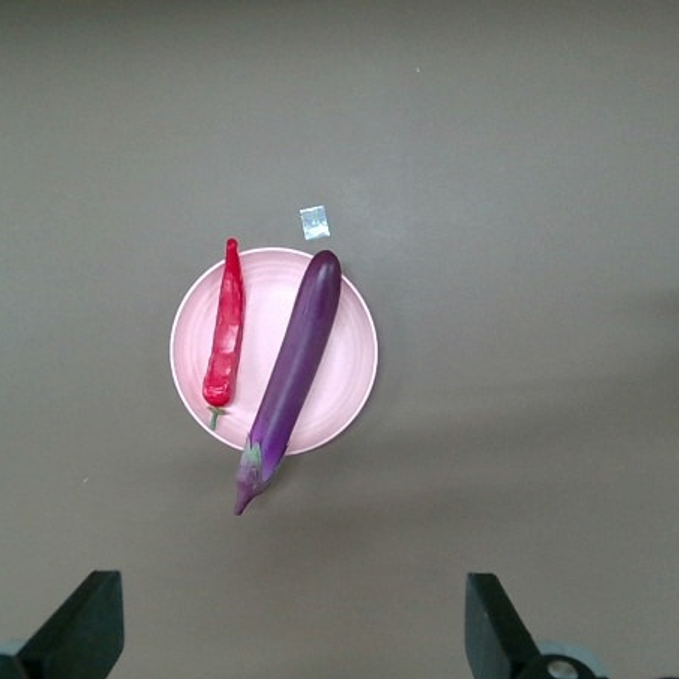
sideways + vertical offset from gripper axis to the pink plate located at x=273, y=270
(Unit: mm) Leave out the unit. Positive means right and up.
[-47, 119]

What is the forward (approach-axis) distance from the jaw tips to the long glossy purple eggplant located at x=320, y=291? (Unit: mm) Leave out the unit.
373

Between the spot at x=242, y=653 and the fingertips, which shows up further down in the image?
the spot at x=242, y=653

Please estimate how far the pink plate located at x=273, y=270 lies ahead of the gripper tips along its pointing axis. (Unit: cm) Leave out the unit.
40.6

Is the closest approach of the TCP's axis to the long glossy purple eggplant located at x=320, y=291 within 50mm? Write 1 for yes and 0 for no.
0

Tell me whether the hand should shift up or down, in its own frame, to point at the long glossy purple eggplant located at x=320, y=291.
up

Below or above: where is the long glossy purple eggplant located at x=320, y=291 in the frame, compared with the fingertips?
above

